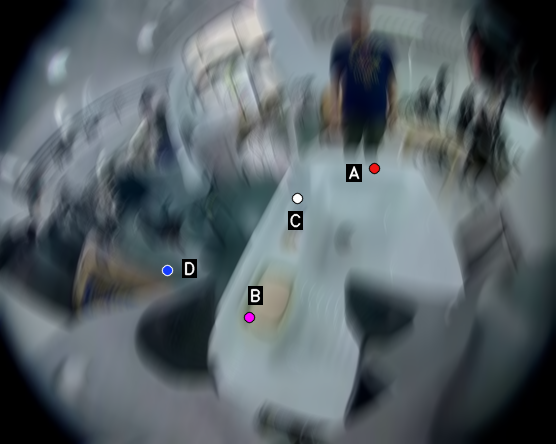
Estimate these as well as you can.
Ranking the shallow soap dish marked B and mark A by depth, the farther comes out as mark A.
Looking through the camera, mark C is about 34 cm away.
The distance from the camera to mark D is 94 cm.
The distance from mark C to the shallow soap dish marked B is 29 cm.
